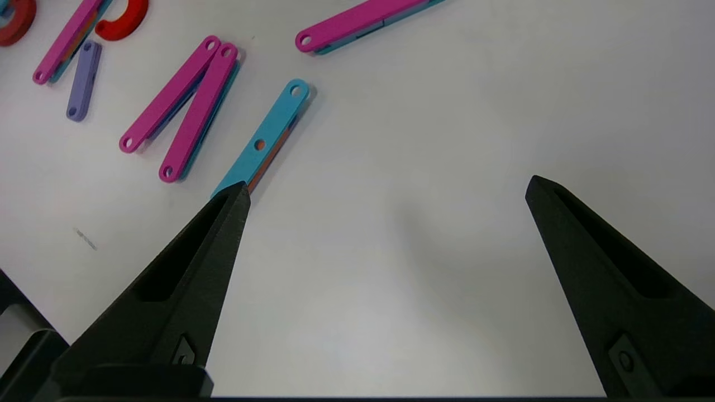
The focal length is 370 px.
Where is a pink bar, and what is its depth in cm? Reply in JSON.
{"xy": [149, 119], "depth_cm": 31.5}
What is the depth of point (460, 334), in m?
0.219
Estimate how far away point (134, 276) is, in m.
0.296
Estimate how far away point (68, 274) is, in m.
0.316
